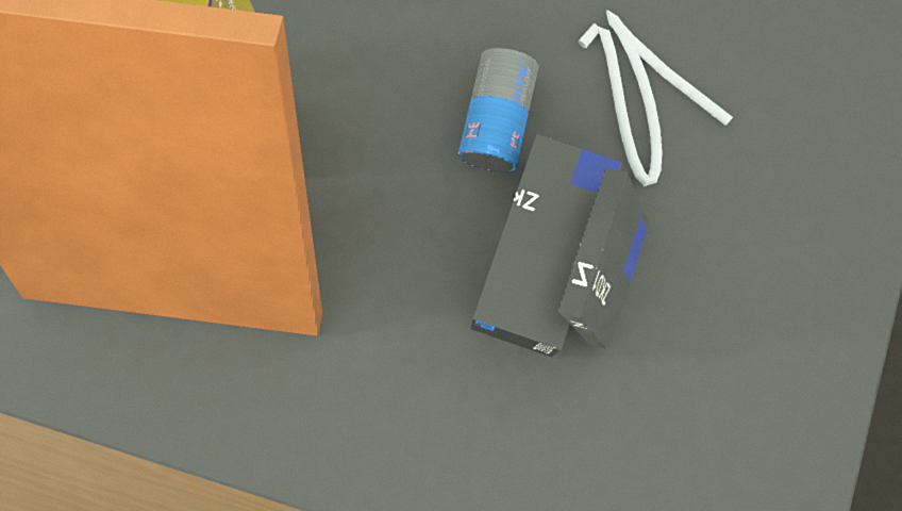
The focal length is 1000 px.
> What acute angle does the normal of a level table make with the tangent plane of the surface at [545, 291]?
approximately 90 deg
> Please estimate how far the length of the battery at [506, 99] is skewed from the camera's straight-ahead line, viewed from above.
approximately 11 deg
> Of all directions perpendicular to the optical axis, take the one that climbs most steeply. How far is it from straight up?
approximately 80 deg
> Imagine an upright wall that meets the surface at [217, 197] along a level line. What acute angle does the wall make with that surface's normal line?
approximately 70 deg
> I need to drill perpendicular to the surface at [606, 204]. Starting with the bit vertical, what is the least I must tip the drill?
approximately 20 deg
